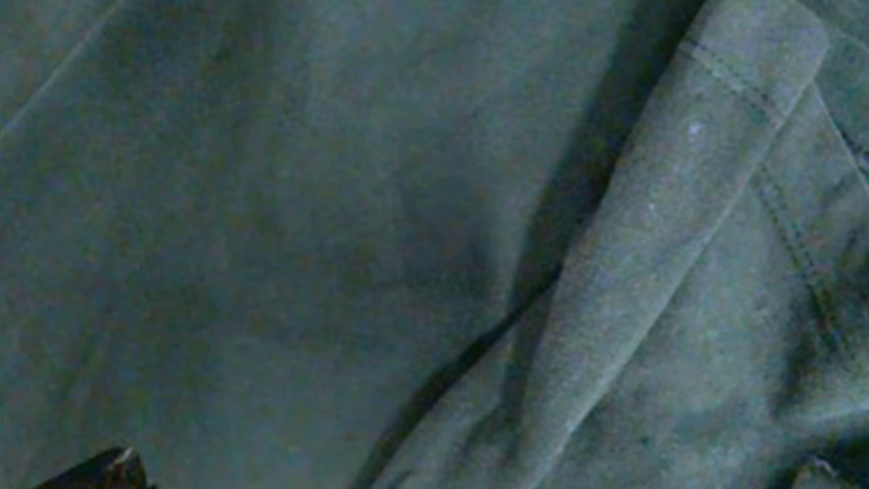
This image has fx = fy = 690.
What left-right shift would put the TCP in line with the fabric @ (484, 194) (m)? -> 0.003 meters right.
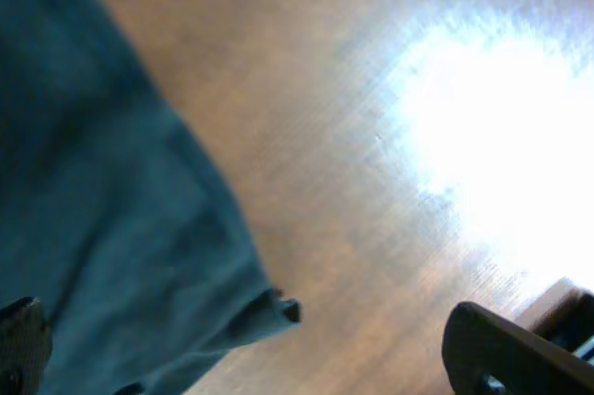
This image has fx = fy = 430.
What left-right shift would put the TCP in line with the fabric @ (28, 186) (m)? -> 0.102 meters left.
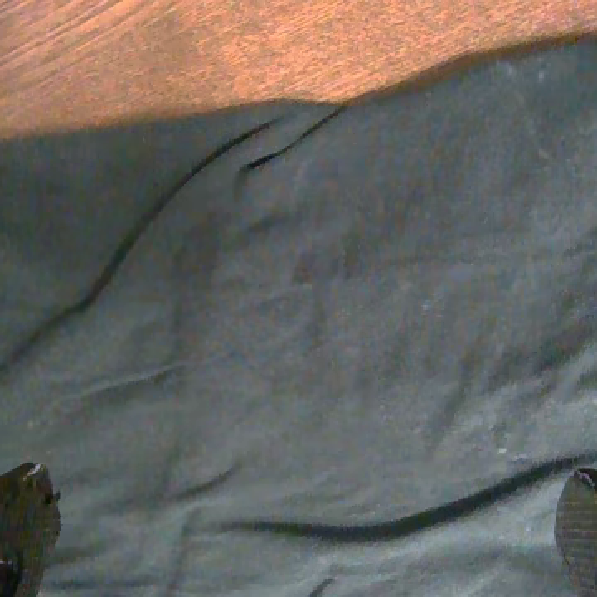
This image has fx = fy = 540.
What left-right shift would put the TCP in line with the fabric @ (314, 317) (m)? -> 0.002 meters right.
